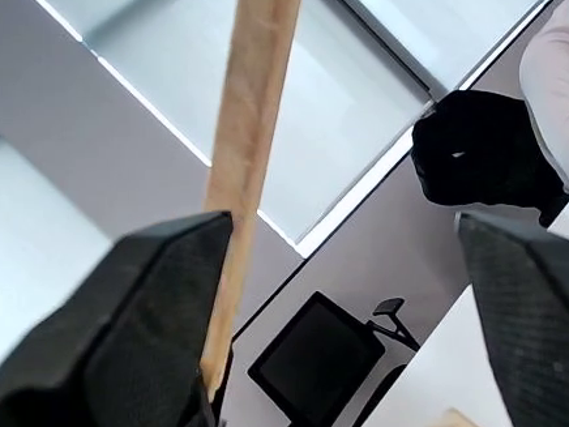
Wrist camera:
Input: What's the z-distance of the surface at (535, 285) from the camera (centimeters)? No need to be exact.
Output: 6
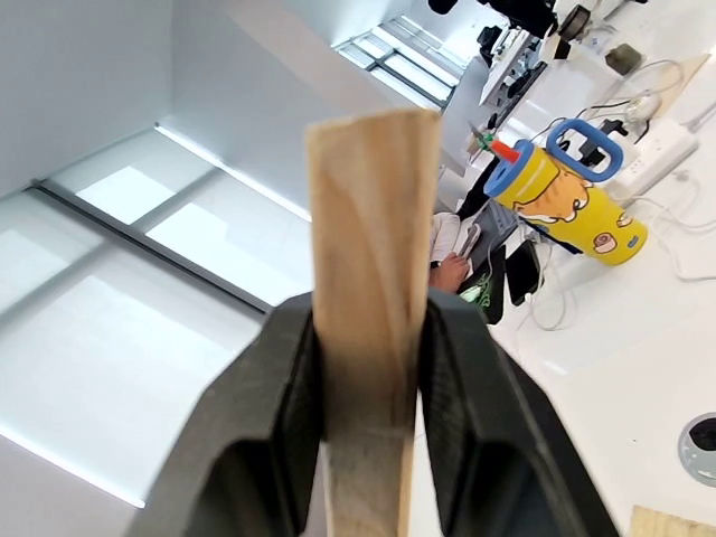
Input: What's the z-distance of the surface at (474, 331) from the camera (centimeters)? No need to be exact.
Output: 7
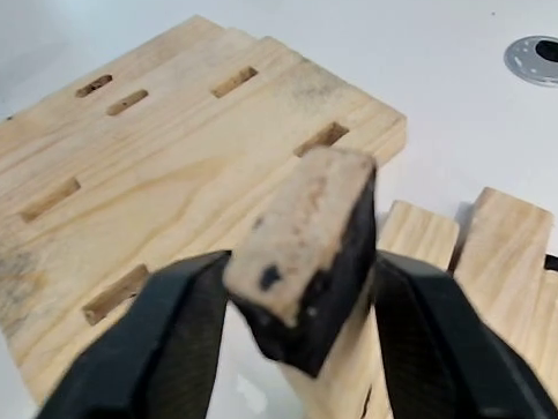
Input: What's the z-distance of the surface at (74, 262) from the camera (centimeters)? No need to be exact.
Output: 18
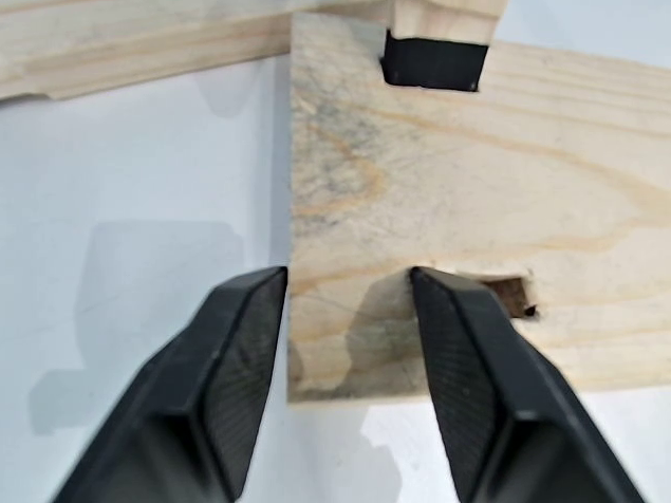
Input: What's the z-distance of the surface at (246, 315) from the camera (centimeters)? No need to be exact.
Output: 7
